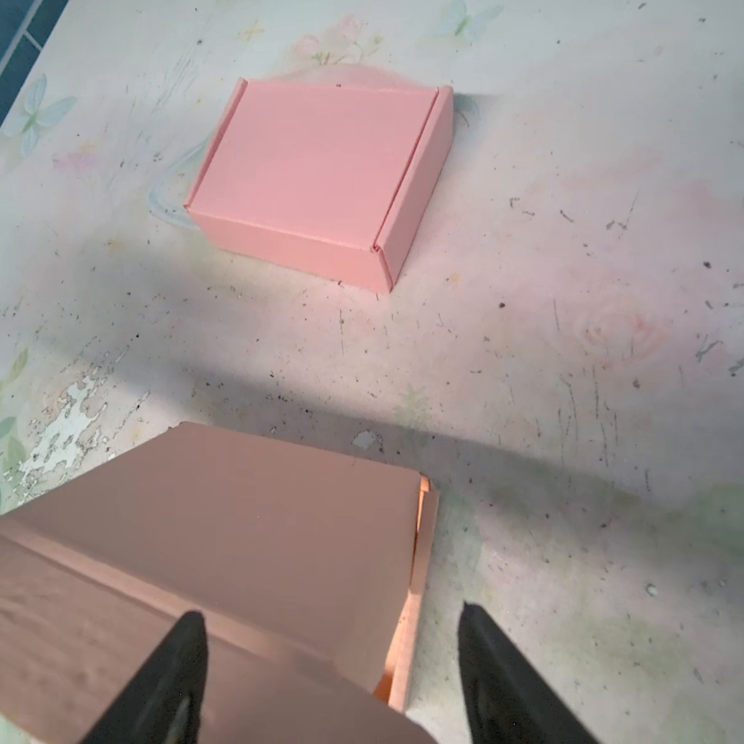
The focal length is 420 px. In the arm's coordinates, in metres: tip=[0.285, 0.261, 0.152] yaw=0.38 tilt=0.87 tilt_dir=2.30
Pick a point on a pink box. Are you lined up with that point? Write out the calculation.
Pink box: pixel (322, 166)
Going straight down, the gripper lands at: (369, 606)
Gap right in the image ~ -0.036 m
Gap up in the image ~ 0.222 m
Image right, in the arm's axes = (cos(yaw), sin(yaw)) = (cos(0.38), sin(0.38)) = (0.929, 0.371)
Image up, in the arm's axes = (-sin(yaw), cos(yaw)) = (-0.371, 0.929)
Move = gap right * image right + gap up * image up = -0.036 * (0.929, 0.371) + 0.222 * (-0.371, 0.929) = (-0.116, 0.193) m
Goal = tip + move = (0.285, 0.261) + (-0.116, 0.193) = (0.169, 0.454) m
Distance to move = sqrt((-0.116)**2 + 0.193**2) = 0.225 m
Lined up (within 0.02 m)? 0.225 >= 0.02, so no
